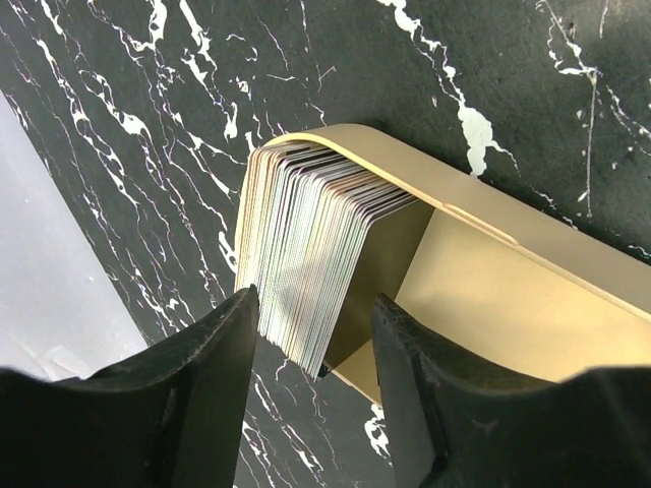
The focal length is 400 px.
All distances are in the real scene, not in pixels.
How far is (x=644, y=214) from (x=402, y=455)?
0.114 m

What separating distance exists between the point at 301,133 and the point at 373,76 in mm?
48

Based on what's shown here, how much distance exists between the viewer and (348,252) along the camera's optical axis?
135 millimetres

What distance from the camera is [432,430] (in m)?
0.070

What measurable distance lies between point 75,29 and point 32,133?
160mm

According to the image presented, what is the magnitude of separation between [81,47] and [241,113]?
0.163 m

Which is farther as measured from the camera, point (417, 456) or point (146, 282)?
point (146, 282)

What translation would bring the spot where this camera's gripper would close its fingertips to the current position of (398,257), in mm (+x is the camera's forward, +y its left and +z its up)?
(18, -35, 14)

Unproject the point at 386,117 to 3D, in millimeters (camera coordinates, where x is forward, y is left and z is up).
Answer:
(172, -29, 56)

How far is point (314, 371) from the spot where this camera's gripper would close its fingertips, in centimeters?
4.0

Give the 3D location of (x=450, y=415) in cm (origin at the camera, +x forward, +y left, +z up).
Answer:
(6.1, -2.0, -2.6)

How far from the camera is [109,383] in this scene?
0.062 metres

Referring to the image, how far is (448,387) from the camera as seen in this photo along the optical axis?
2.48 inches

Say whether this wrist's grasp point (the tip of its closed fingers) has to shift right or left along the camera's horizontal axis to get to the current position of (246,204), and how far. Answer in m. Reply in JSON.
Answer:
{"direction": "left", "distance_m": 0.026}

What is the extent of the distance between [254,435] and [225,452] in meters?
0.275

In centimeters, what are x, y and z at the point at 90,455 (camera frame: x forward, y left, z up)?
(4.9, 2.8, -2.6)

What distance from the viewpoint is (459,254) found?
0.566 feet

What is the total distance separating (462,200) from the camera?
0.132m

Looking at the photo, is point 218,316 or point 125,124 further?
point 125,124

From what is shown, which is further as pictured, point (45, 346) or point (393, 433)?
point (45, 346)

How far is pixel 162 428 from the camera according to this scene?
62 mm

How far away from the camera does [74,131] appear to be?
1.116 feet

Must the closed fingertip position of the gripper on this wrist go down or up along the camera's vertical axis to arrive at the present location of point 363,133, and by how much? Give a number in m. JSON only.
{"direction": "up", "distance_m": 0.064}

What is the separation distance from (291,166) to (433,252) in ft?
0.260

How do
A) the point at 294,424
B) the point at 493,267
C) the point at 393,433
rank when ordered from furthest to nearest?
1. the point at 294,424
2. the point at 493,267
3. the point at 393,433

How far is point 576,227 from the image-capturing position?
5.71 inches

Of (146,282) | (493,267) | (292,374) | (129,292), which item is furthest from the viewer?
(129,292)
